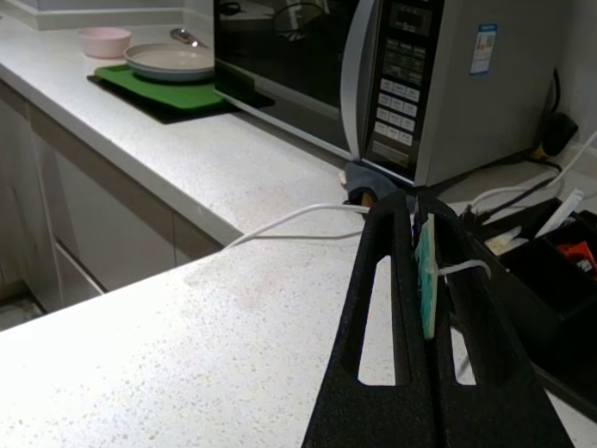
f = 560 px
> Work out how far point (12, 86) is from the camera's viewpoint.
130.1cm.
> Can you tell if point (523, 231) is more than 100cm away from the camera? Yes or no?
No.
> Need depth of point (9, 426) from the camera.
43.0cm.
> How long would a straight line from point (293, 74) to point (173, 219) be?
28.6cm.
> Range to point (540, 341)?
48.6cm.
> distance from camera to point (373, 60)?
73.9cm.
